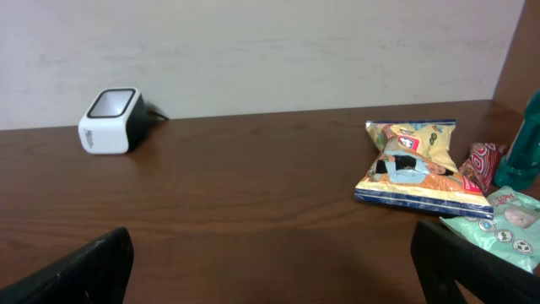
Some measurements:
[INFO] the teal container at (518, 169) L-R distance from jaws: right: 317 millimeters
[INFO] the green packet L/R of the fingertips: right
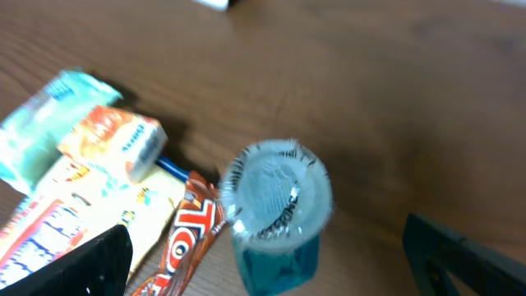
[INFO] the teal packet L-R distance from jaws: left: 206 millimeters
